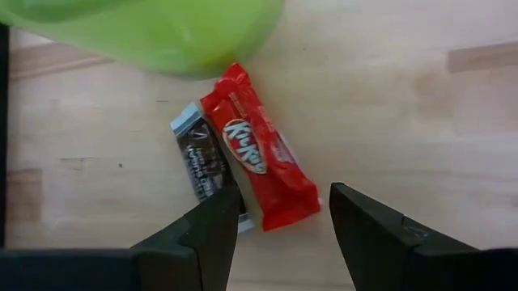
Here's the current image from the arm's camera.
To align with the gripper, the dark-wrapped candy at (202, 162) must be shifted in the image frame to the right.
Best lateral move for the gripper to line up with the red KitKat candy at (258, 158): left.
